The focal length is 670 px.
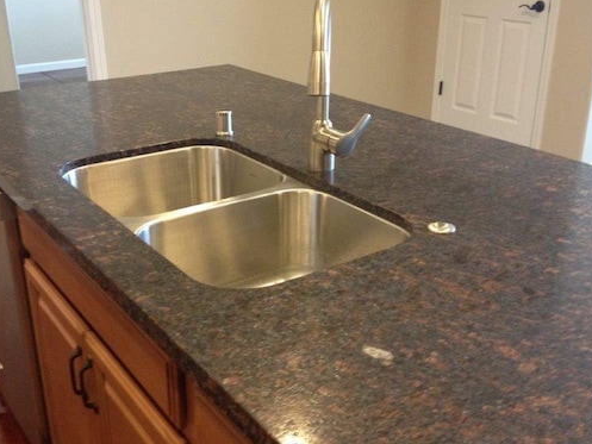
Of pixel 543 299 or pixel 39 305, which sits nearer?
pixel 543 299

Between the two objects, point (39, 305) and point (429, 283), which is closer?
point (429, 283)

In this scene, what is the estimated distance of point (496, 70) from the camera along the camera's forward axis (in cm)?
488

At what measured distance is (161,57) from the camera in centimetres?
420

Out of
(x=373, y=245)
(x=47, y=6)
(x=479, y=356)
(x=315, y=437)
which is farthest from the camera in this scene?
(x=47, y=6)

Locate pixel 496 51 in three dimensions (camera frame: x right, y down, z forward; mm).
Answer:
(1414, -1204, 4845)

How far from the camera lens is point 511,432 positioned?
0.77 metres

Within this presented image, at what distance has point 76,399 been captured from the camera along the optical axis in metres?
1.56

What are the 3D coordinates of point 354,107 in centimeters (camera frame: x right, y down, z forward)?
(19, -37, 222)

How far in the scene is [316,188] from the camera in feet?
5.15

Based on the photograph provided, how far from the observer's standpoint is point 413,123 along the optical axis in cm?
206

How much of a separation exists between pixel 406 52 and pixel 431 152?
396cm

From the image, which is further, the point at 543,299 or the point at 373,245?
the point at 373,245

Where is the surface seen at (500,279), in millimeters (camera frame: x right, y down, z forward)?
(337, 94, 1119)

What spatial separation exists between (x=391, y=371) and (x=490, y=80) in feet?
14.5

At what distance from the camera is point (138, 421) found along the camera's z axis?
1.20 m

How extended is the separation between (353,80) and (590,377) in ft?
15.1

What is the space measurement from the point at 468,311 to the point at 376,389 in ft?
0.82

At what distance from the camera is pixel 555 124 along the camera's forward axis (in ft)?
15.2

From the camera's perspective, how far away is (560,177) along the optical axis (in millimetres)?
1597

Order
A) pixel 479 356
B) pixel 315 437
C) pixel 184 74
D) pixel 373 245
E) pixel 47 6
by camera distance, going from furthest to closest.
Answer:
1. pixel 47 6
2. pixel 184 74
3. pixel 373 245
4. pixel 479 356
5. pixel 315 437

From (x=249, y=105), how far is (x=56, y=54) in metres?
5.93

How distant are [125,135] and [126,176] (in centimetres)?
16
